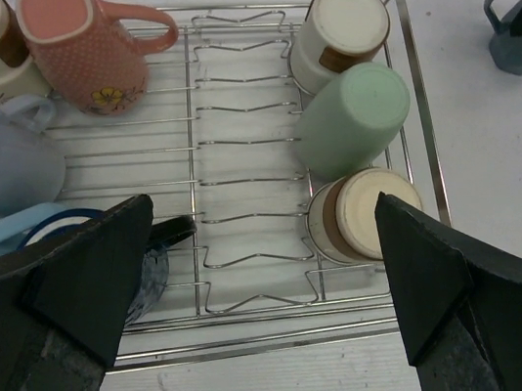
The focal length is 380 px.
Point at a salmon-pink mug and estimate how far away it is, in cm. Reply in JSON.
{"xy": [85, 53], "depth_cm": 27.1}
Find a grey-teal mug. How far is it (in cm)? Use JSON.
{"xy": [14, 165], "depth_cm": 27.7}
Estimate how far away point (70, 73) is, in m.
0.280
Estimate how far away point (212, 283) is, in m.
0.347
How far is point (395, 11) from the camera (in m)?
0.445
